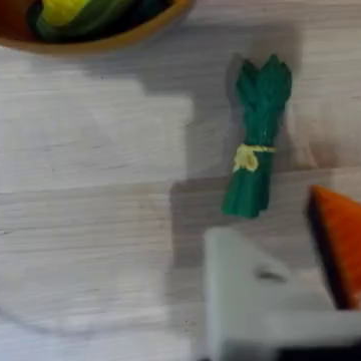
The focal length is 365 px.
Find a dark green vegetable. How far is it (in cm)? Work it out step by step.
Position in the image: (255, 140)
Opposite edges: (248, 218), (266, 60)
Apparent size = √((266 - 248)² + (218 - 60)²) = 159 px
Physical size ≈ 9.6 cm
Depth = focal length × physical size / apparent size = 365 × 9.6 / 159 = 22.0 cm
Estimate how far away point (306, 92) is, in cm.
24.1
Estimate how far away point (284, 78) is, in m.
0.21
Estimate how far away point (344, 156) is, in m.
0.26
